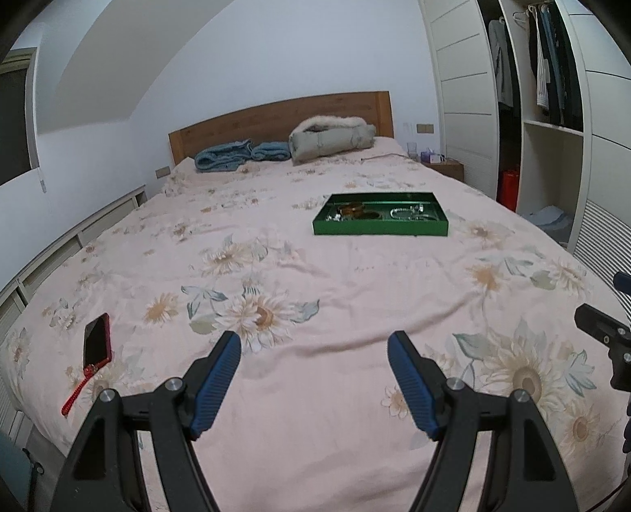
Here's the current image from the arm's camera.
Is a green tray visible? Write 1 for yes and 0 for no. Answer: 1
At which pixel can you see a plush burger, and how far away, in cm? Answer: I don't see any plush burger in this image.
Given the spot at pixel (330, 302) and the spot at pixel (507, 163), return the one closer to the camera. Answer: The spot at pixel (330, 302) is closer.
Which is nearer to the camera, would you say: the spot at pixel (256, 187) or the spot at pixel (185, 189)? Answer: The spot at pixel (256, 187) is the nearer one.
